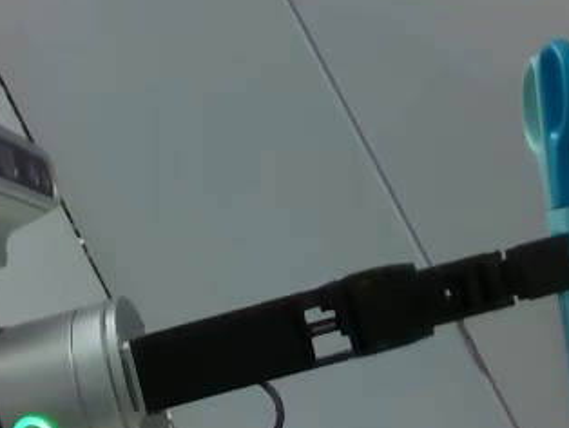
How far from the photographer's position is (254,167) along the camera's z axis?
0.805 meters

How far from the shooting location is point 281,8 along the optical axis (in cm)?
73.0

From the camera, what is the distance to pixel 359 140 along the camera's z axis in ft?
2.349

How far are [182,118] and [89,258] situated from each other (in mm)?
237

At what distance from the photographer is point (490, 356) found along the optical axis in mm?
691

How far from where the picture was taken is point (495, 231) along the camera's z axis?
0.655m

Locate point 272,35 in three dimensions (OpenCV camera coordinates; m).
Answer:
(-0.008, -0.121, 0.746)

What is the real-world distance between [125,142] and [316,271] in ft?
0.753

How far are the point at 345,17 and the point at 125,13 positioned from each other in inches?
9.46

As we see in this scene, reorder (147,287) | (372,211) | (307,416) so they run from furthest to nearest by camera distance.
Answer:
(147,287)
(307,416)
(372,211)

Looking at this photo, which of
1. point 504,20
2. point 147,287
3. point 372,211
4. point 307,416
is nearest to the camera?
point 504,20

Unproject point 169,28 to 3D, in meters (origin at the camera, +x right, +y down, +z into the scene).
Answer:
(-0.087, -0.140, 0.829)

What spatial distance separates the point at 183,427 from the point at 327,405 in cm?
21.7

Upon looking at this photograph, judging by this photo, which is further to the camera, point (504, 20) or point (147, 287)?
point (147, 287)

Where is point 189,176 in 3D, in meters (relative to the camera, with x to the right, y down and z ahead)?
(-0.076, -0.030, 0.872)

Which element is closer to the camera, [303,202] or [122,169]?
[303,202]

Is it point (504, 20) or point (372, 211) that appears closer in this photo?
point (504, 20)

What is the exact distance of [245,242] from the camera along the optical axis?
0.843m

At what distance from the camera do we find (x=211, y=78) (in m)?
0.810

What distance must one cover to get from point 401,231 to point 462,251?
0.049 metres

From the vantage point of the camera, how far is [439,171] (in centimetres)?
67.3

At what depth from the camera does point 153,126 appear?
88.6cm

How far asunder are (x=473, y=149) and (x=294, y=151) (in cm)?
15.9
